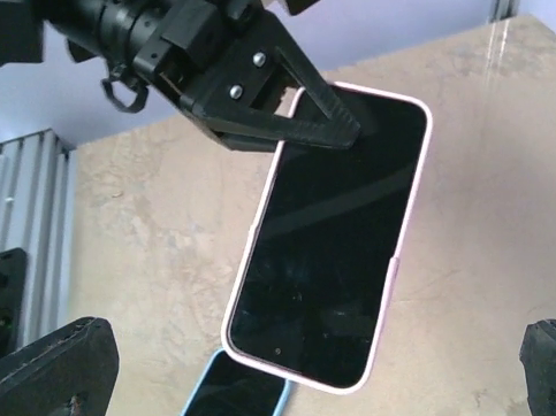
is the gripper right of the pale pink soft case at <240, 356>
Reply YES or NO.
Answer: YES
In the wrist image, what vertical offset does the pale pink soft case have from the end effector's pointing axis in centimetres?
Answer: 9.5 cm down
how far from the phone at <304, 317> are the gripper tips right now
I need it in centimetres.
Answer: Roughly 12.2 cm
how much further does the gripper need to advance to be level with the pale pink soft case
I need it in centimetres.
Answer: Roughly 8.6 cm
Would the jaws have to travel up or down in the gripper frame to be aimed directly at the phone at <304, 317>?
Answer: Down
